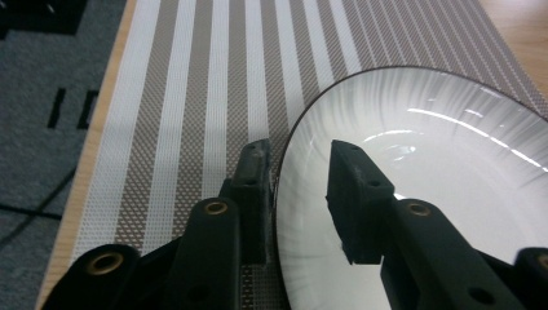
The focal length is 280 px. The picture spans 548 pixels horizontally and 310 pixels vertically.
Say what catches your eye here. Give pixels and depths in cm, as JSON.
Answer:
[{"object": "placemat", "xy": [195, 97], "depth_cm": 15.6}, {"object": "plate", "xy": [441, 155], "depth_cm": 16.9}]

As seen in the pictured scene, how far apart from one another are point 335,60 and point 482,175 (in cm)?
11.7

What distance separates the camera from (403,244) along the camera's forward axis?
6.2 cm

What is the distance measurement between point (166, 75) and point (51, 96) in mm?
924

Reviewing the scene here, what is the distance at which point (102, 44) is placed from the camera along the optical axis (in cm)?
96.5

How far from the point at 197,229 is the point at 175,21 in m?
0.164

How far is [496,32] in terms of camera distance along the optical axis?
25.3cm

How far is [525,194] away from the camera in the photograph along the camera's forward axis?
6.20 inches

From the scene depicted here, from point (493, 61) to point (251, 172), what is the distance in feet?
0.825

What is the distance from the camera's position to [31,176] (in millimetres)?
727

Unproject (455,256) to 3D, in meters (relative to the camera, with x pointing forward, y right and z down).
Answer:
(0.054, 0.036, 0.020)

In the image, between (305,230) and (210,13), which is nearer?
(305,230)

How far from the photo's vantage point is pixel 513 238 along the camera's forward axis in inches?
5.97

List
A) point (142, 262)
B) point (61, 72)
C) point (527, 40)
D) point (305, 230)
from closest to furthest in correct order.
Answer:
point (142, 262)
point (305, 230)
point (527, 40)
point (61, 72)

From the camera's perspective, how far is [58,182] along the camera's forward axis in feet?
2.403

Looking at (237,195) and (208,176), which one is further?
(208,176)

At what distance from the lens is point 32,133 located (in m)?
0.779

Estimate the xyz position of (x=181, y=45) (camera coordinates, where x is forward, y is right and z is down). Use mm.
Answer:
(172, -56, -68)
